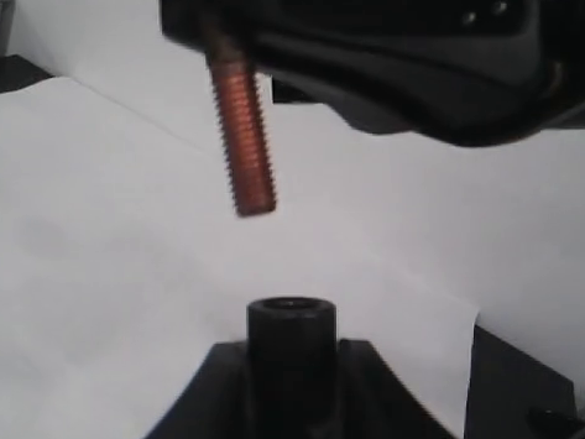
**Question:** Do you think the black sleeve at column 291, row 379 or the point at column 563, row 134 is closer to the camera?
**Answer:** The black sleeve at column 291, row 379.

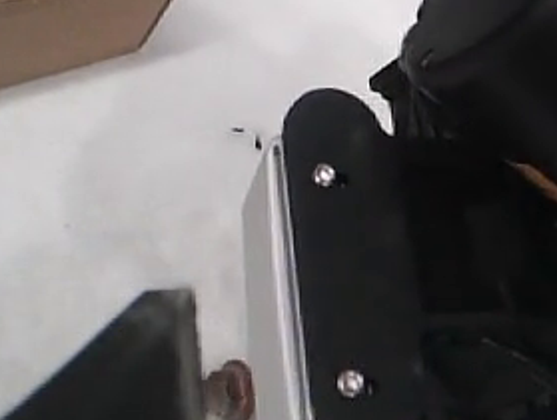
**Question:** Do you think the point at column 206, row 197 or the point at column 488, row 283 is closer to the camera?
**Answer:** The point at column 488, row 283.

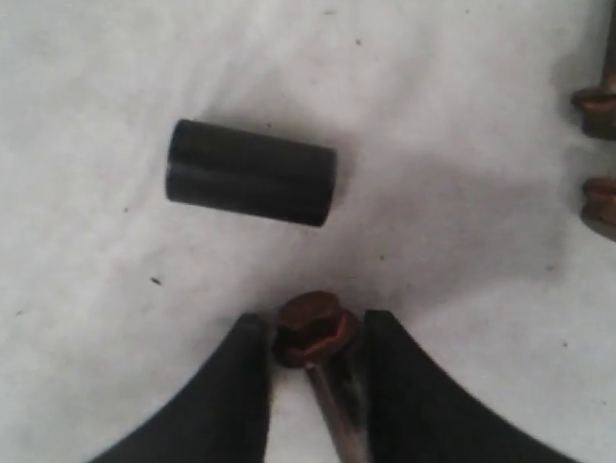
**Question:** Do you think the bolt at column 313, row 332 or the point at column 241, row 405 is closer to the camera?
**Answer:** The point at column 241, row 405.

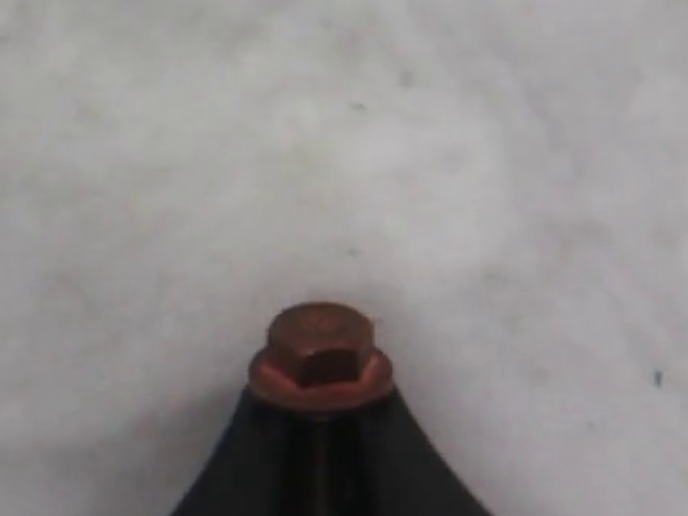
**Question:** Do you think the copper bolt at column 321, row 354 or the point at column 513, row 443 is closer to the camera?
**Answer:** The copper bolt at column 321, row 354.

